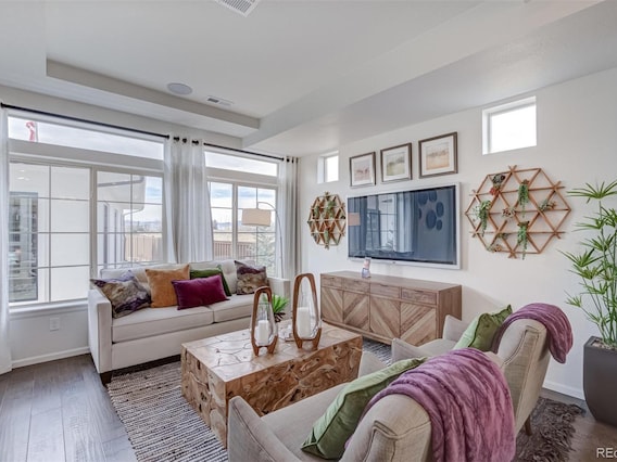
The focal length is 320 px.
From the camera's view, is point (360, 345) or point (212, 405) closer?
point (212, 405)

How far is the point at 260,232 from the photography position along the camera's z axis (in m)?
5.18

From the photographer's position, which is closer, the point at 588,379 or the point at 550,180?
the point at 588,379

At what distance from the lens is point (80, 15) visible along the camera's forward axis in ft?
7.52

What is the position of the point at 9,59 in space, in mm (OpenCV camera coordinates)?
(-2380, -1373, 2654)

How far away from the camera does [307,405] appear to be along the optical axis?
153 centimetres

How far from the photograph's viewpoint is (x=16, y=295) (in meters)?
3.30

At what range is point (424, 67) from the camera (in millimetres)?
2421

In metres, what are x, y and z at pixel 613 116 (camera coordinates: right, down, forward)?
(2.27, -0.85, 2.32)

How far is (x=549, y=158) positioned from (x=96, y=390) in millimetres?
4184

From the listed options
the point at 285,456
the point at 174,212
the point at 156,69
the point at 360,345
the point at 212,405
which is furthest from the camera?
the point at 174,212

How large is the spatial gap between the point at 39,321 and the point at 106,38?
274 centimetres

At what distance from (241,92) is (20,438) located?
3.34m

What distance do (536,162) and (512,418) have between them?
2.49 metres

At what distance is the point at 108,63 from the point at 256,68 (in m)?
1.32

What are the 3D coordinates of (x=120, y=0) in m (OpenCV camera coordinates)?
(-1.22, -1.50, 2.14)

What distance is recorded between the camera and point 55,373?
3.00 m

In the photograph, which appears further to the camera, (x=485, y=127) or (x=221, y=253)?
(x=221, y=253)

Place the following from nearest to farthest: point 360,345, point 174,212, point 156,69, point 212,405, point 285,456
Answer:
1. point 285,456
2. point 212,405
3. point 360,345
4. point 156,69
5. point 174,212

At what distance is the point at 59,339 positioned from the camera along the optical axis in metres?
3.38

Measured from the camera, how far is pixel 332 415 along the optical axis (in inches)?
42.4

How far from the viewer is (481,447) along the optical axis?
83 centimetres

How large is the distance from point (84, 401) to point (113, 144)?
274 cm
